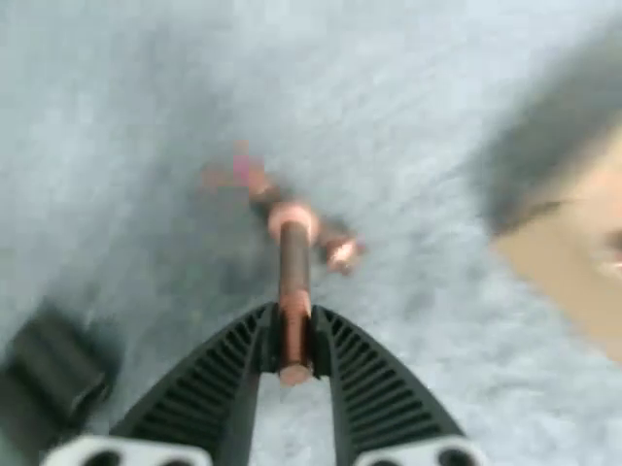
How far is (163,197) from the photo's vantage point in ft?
0.598

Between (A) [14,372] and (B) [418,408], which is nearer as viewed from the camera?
(B) [418,408]

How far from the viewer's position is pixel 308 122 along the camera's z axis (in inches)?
7.85

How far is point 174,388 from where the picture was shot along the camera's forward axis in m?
0.087

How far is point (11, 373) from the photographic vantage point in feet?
0.491

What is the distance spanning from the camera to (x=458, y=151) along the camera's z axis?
204mm

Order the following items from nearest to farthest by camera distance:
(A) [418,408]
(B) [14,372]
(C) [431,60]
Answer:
(A) [418,408]
(B) [14,372]
(C) [431,60]

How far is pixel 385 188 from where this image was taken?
19.4 cm

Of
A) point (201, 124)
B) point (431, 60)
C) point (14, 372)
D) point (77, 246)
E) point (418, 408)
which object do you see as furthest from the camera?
point (431, 60)

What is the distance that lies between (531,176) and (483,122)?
34 mm

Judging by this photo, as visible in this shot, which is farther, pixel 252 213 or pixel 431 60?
pixel 431 60

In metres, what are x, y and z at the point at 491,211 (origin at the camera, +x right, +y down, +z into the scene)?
(0.076, -0.010, 0.198)

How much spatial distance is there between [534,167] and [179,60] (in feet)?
0.564

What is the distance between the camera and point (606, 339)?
0.166 metres

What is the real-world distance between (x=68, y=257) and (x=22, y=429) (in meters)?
0.062

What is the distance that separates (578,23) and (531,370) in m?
0.186

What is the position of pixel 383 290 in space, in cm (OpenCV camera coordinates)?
(2.5, 2.4, 18.1)

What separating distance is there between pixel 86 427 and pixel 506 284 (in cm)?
17.1

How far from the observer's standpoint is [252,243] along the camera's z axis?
0.592 ft

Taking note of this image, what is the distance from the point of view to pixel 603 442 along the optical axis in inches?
6.77

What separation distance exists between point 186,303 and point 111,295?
28 mm

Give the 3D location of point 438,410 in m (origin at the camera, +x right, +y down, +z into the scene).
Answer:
(0.023, 0.035, 0.086)

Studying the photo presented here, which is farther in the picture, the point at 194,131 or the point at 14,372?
the point at 194,131
